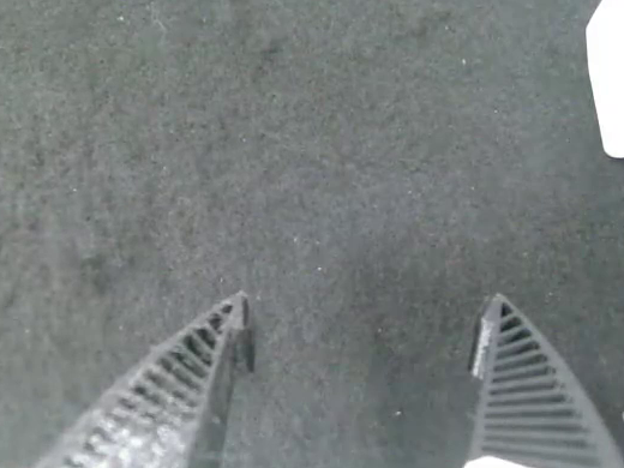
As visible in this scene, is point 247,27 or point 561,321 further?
point 247,27

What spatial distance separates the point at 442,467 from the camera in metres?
0.149

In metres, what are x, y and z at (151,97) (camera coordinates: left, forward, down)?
(0.056, 0.192, -0.048)

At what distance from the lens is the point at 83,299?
17.3 centimetres

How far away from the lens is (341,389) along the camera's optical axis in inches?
6.18

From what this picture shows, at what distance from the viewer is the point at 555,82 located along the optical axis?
17.7 cm

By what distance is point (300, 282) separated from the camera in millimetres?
167

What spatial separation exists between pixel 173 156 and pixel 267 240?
45 mm

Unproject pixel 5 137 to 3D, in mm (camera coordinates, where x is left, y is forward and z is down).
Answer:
(109, 194, -34)

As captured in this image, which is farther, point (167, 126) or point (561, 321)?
point (167, 126)

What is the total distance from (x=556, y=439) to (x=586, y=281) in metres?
0.082

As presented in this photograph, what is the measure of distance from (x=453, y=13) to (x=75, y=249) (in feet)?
0.490

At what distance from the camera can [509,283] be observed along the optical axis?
0.526 ft

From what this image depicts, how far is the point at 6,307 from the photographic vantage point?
0.175 metres

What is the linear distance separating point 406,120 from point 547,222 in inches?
2.13

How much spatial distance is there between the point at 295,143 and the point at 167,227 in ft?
0.165

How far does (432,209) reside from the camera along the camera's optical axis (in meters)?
0.169

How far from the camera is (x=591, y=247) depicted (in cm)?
16.1

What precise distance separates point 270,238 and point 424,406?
0.222 ft

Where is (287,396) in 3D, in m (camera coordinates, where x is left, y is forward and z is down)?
(0.007, 0.158, 0.047)
